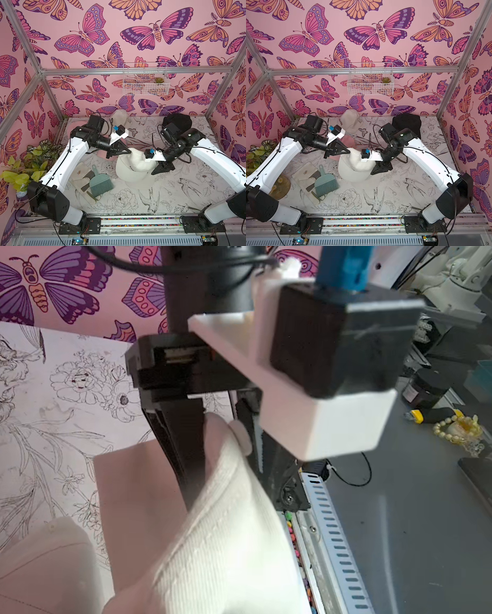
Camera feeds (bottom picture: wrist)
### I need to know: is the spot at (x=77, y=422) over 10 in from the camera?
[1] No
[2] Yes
2

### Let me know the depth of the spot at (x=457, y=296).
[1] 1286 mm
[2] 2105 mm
1

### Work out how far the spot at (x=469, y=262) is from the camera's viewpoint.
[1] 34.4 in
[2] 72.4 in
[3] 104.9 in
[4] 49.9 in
4

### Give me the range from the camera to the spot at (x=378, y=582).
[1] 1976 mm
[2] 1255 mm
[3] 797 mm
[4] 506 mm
4

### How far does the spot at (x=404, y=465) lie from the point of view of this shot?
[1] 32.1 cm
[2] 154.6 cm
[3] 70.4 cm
3

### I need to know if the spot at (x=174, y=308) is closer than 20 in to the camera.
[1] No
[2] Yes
2

